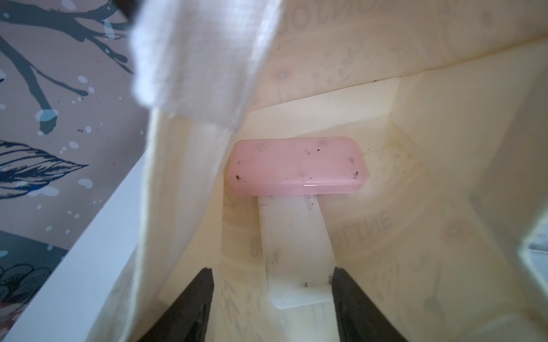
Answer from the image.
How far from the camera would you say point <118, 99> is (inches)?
17.4 inches
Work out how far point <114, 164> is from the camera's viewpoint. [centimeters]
45.3 centimeters
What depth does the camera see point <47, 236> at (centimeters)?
35.5 centimeters
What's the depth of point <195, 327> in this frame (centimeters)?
8.0 centimeters
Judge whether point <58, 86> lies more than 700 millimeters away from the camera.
no
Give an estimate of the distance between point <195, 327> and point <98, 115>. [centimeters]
50.0 centimeters
